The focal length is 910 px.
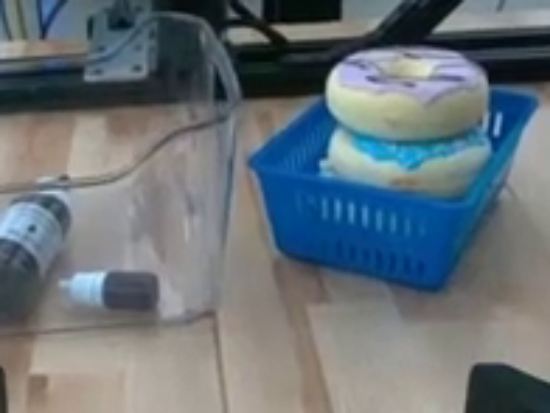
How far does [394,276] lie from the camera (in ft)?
1.52

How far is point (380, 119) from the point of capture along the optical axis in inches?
18.12

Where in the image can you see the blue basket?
(388, 206)

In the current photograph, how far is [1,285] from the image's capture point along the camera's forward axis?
1.342ft

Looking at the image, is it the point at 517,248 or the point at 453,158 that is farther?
the point at 517,248

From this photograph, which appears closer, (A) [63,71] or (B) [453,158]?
(B) [453,158]

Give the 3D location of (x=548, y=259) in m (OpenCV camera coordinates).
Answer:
(0.139, 0.028, 0.490)

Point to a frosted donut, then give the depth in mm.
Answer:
[405, 102], 456 mm

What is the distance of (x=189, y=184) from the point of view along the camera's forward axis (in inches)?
15.90

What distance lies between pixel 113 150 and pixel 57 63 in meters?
0.14

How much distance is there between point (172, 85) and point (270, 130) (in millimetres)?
85

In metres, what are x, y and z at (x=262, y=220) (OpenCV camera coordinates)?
(-0.009, 0.008, 0.525)

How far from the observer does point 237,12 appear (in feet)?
2.36

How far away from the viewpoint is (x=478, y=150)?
46.9 cm

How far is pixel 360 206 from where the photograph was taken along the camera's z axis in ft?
1.48

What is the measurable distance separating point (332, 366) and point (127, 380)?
0.09 metres

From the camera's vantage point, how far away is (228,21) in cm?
69.7

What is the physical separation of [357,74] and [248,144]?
156 mm
